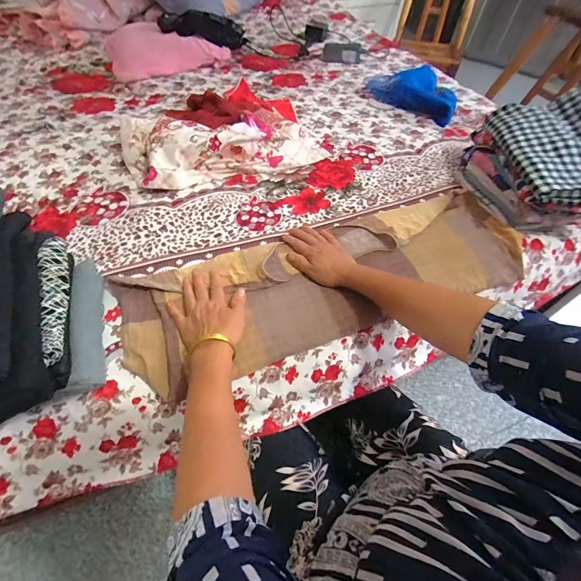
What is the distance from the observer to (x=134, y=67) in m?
0.910

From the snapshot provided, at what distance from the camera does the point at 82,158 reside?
69.2 centimetres

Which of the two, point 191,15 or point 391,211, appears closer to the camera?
point 391,211

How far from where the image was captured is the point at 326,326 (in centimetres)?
45.9

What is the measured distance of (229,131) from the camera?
2.083 ft

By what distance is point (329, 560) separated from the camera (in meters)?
0.362

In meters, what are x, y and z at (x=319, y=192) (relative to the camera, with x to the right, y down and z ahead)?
(0.060, -0.202, 0.648)

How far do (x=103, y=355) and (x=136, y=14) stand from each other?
1.337m

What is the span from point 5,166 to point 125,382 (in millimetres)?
591

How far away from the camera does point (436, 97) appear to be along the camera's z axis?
83.4 centimetres

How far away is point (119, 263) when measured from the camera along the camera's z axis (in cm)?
52.6

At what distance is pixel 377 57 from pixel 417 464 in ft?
3.896

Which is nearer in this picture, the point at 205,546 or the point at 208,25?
the point at 205,546

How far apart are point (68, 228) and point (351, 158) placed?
0.597m

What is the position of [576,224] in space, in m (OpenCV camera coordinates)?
(0.537, -0.124, 0.590)

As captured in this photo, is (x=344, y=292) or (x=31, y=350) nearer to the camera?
(x=31, y=350)

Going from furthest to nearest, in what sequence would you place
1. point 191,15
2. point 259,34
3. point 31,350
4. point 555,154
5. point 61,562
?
point 259,34
point 191,15
point 61,562
point 555,154
point 31,350

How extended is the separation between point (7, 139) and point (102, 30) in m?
0.629

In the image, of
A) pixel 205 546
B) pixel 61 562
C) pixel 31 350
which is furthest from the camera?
pixel 61 562

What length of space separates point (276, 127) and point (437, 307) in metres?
0.630

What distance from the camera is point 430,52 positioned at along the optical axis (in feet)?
4.708

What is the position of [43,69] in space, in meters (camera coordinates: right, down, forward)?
(-0.738, -0.660, 0.940)

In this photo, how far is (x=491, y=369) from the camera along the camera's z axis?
32.2cm
